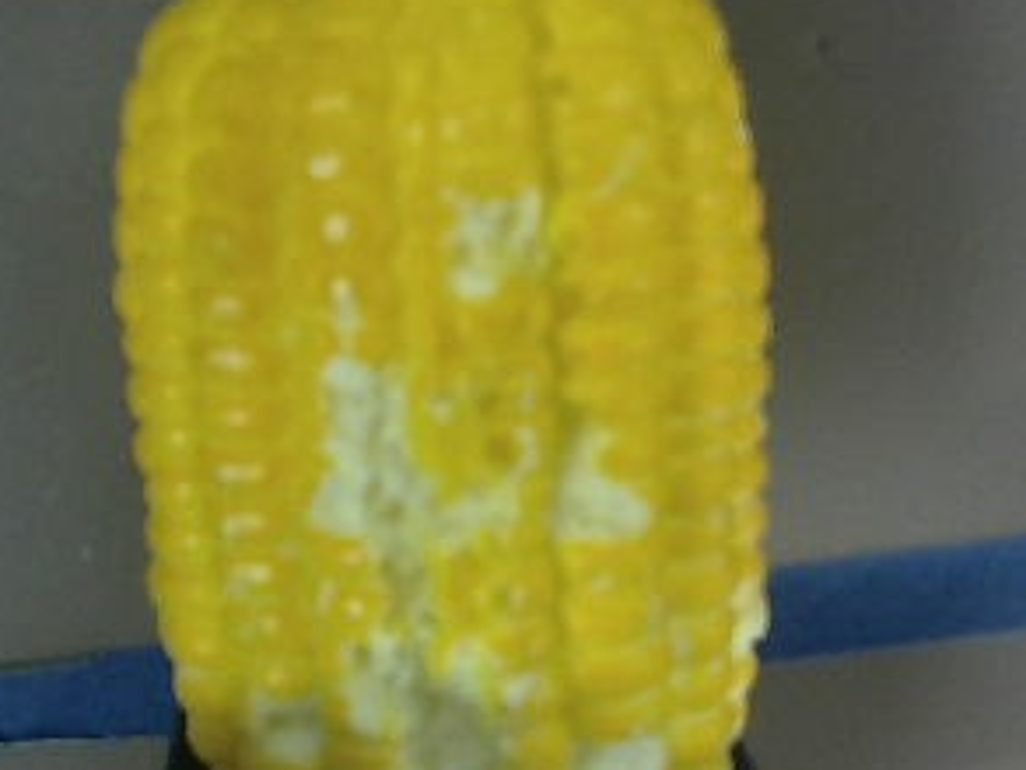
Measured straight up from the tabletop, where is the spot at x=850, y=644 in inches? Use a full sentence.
The spot at x=850, y=644 is 0.0 in above the tabletop.

